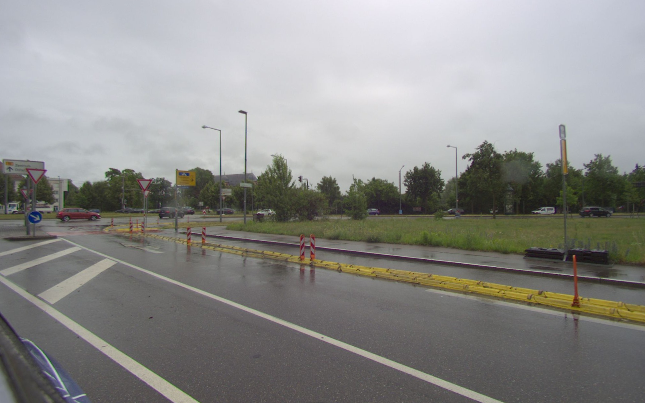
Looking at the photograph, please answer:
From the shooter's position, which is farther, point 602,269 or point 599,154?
point 599,154

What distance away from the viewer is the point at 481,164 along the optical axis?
44.8m

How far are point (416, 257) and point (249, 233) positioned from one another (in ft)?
41.4

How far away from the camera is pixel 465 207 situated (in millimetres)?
78487

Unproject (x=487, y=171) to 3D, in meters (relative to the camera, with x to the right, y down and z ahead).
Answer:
(22.45, -3.68, 44.36)

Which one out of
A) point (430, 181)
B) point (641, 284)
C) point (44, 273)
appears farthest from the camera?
point (430, 181)

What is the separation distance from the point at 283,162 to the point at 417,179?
151 ft

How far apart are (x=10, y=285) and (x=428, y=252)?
22.3 metres

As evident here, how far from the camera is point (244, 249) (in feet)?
45.1

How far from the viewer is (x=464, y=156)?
47.5m

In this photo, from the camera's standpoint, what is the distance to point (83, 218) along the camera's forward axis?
3862cm

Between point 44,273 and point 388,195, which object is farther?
point 388,195

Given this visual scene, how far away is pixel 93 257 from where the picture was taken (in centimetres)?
1072

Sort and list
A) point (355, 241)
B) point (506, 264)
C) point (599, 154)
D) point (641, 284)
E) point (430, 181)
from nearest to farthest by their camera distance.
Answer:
point (641, 284), point (506, 264), point (355, 241), point (430, 181), point (599, 154)

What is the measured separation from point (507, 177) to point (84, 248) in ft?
145

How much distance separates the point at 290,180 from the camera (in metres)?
31.0

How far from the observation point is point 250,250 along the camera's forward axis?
13.1 meters

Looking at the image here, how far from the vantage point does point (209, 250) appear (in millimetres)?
12490

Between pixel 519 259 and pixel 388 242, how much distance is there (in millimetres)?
4915

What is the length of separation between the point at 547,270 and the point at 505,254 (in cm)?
131

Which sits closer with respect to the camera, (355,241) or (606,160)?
(355,241)

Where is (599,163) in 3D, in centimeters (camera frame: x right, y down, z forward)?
(6101, -783, 7261)

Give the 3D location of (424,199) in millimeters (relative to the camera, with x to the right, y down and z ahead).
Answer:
(23003, -147, 72116)
